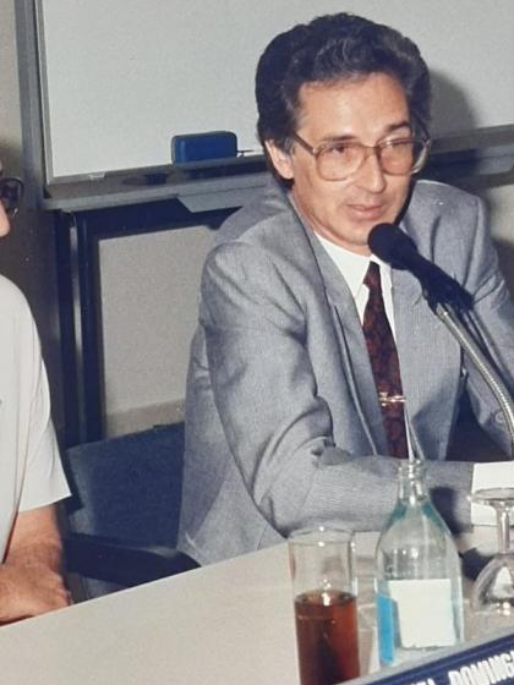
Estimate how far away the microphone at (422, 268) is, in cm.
194.4
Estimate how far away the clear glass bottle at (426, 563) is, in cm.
172.6
